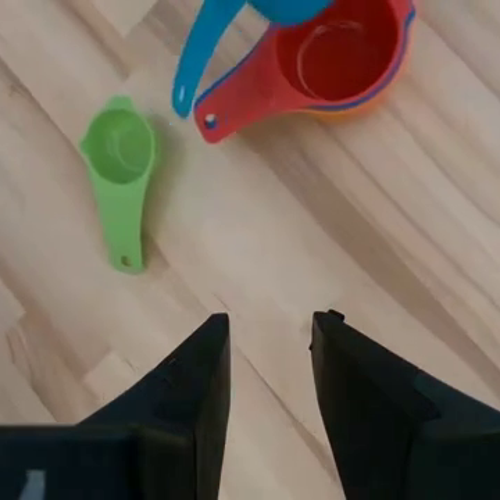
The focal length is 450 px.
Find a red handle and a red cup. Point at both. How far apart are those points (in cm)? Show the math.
Red handle: pixel (253, 95), depth ≈ 28.1 cm
Red cup: pixel (321, 64), depth ≈ 31.5 cm
Difference across the image ≈ 6.0 cm
Depth difference = 31.5 - 28.1 = 3.4 cm
Total distance = sqrt(difference across the image^2 + depth difference^2) = sqrt(6.0^2 + 3.4^2) = 6.9 cm
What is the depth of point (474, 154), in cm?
30.4
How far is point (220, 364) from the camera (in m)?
0.079
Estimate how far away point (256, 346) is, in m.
0.356
